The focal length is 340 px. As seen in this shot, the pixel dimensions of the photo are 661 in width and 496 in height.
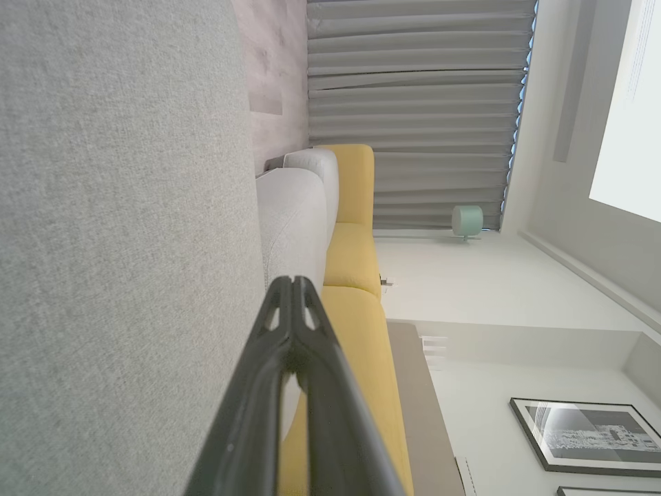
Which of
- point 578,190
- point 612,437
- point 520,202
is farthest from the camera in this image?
point 520,202

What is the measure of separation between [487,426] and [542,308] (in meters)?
0.931

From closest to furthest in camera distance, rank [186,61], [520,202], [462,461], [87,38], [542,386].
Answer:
[87,38] → [186,61] → [462,461] → [542,386] → [520,202]

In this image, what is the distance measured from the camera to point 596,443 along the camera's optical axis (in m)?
1.573

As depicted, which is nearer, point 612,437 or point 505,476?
point 505,476

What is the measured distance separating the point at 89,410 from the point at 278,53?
2305mm

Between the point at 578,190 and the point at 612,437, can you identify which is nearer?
the point at 612,437

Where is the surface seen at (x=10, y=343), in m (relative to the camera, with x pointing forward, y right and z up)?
(0.097, -0.107, -0.032)

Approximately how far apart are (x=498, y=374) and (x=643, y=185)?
1.704m

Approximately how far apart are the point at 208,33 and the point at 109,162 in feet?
0.578

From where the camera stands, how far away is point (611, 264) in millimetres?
2584

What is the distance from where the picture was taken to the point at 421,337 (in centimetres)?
202.1

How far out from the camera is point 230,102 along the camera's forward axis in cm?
30.3

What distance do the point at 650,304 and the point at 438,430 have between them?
184.5 cm

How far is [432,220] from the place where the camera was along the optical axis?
12.692 feet

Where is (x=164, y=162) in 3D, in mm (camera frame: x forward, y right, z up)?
(187, -96, 50)

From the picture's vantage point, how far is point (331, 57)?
3336mm

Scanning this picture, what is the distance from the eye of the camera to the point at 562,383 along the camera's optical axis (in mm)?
1977

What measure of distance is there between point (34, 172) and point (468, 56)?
3890mm

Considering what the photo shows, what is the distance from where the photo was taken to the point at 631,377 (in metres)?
2.037

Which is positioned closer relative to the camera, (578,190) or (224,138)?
(224,138)

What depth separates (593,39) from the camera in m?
2.846

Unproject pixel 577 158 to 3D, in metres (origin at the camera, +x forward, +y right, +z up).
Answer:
(3.029, 2.058, 0.751)
